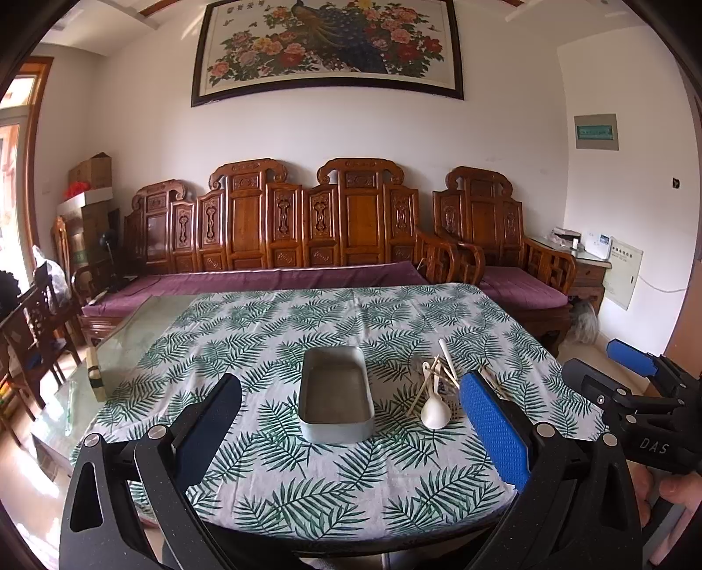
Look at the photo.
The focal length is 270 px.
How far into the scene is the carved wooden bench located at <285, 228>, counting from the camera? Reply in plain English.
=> The carved wooden bench located at <285, 228> is at a depth of 1.55 m.
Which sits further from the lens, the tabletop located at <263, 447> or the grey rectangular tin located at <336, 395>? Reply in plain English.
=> Out of the grey rectangular tin located at <336, 395> and the tabletop located at <263, 447>, the one further from the camera is the grey rectangular tin.
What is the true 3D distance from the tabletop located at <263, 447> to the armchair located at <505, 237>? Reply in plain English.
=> Measured point to point, the tabletop located at <263, 447> and the armchair located at <505, 237> are 1.85 m apart.
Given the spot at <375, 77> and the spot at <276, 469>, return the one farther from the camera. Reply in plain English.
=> Comparing the spot at <375, 77> with the spot at <276, 469>, the object at greater depth is the spot at <375, 77>.
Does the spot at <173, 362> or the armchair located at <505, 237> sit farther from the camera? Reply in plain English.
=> Of the pair the spot at <173, 362> and the armchair located at <505, 237>, the one farther out is the armchair located at <505, 237>.
